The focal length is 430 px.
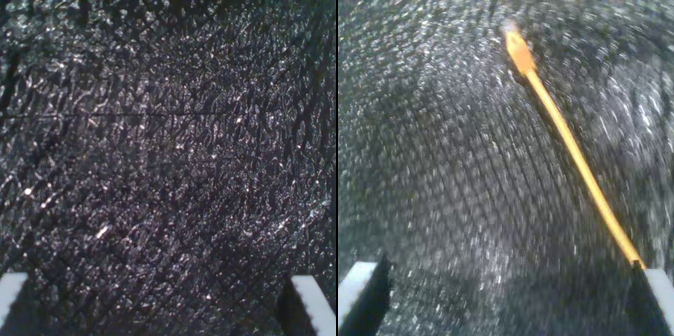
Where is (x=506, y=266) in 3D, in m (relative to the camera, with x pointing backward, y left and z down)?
(-0.299, 0.000, 0.069)

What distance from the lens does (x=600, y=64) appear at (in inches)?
11.18

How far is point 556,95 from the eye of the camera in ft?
0.942

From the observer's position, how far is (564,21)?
0.282 metres

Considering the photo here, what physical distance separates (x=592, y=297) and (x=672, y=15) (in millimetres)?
197

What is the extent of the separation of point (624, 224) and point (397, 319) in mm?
171

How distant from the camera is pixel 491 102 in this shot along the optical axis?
0.290 meters

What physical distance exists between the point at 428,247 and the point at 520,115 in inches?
4.42

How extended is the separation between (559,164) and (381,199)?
0.125 m

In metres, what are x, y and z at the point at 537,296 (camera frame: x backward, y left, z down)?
(-0.300, -0.022, 0.090)

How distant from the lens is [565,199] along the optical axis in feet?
0.964

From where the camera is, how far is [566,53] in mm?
284

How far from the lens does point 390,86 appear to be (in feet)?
0.957

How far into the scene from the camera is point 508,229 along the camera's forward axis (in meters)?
0.297

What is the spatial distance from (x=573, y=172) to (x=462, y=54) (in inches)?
4.32

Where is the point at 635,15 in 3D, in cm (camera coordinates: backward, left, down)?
(-28.0, -8.5, -10.0)

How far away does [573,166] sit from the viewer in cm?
29.1

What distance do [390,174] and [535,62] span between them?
0.411 feet
